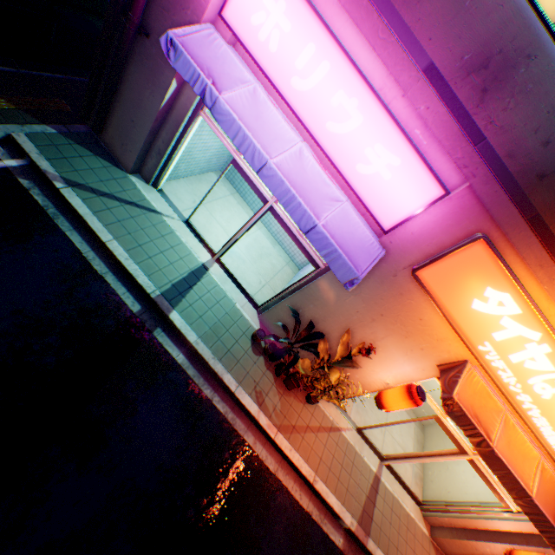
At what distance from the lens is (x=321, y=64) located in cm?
425

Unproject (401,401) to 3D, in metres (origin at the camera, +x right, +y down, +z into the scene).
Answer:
(2.52, 2.52, 5.61)

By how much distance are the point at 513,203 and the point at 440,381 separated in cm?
344

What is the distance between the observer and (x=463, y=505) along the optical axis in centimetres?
745

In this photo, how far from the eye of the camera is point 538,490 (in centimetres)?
546

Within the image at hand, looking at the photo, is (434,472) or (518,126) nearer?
(518,126)

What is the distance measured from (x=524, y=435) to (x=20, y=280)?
9775mm

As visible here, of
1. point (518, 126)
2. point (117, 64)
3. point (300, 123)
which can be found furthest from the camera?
point (117, 64)

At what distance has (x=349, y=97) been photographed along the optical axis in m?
4.27

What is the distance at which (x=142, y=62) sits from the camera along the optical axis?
5438mm

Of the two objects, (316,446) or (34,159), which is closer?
(34,159)

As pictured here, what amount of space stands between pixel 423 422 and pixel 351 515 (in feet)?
18.0

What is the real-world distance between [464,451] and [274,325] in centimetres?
546

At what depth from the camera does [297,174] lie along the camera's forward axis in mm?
4906

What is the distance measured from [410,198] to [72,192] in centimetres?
653

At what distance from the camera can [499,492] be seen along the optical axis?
22.2 feet

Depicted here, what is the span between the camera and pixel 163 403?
5.19 m

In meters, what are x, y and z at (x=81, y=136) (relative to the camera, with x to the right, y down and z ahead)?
(-4.61, -3.32, 6.54)

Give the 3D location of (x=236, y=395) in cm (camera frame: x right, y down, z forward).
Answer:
(-89, 257, 602)

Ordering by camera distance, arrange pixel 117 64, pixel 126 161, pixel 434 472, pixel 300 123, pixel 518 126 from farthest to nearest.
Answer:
pixel 434 472
pixel 126 161
pixel 117 64
pixel 300 123
pixel 518 126

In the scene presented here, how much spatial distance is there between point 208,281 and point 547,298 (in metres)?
6.58

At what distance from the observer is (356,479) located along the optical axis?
23.4 feet
